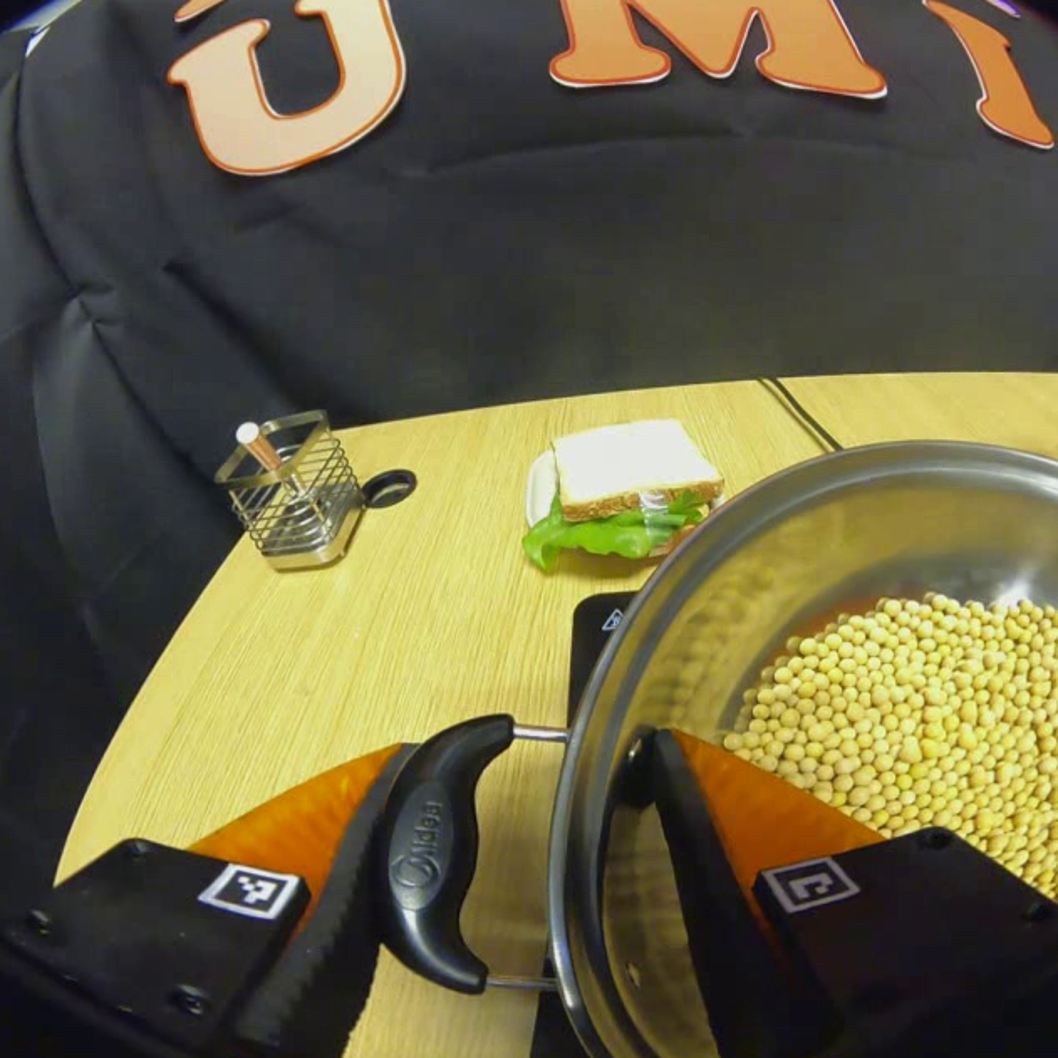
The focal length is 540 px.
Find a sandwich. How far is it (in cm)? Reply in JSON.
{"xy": [636, 497], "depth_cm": 33.4}
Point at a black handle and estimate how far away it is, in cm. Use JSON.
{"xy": [428, 827], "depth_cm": 9.3}
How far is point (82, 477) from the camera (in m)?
0.51
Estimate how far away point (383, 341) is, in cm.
61.4
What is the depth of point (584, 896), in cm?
8.4
